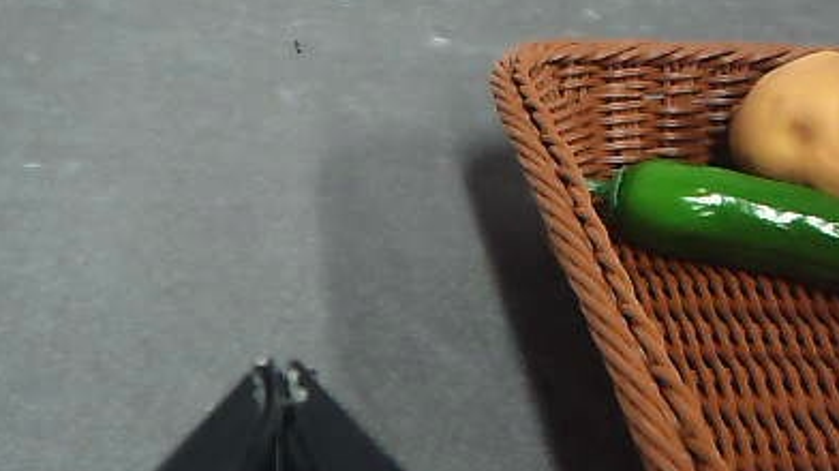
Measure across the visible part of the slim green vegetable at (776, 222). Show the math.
Actual span ≈ 3.0 cm
Edge pixels: (765, 270), (786, 182)
Apparent span = √((786 - 765)² + (270 - 182)²) = 90 px
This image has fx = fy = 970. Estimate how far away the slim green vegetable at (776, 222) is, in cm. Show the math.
Distance from the camera = focal length × actual span / apparent span = 970 × 3.0 / 90 = 32.3 cm
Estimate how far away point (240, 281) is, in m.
0.343
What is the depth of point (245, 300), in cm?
33.4
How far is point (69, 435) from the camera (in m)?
0.279
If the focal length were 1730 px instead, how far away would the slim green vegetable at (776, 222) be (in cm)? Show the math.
Distance from the camera = focal length × actual span / apparent span = 1730 × 3.0 / 90 = 57.7 cm
